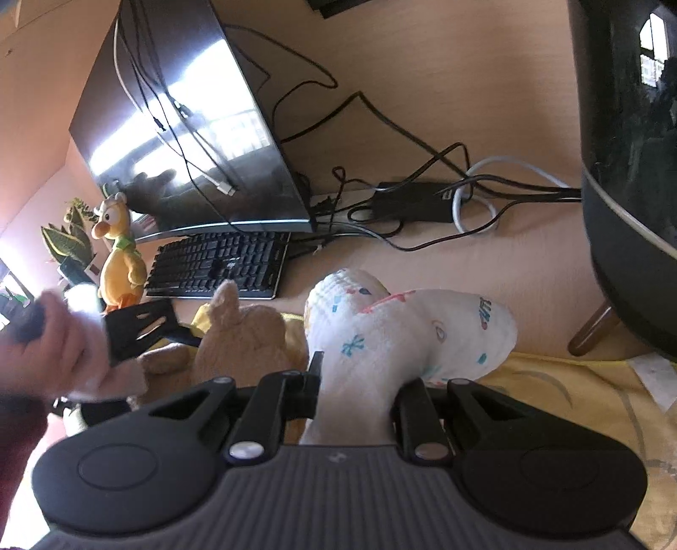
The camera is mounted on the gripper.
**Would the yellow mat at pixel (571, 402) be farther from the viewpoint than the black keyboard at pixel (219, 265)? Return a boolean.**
False

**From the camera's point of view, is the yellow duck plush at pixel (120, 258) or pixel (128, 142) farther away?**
The yellow duck plush at pixel (120, 258)

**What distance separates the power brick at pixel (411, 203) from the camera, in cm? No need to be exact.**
Roughly 40 cm

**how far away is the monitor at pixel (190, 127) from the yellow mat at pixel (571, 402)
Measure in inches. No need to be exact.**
Roughly 20 in

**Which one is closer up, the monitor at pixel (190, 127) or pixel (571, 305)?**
Pixel (571, 305)

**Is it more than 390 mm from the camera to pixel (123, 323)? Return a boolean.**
False

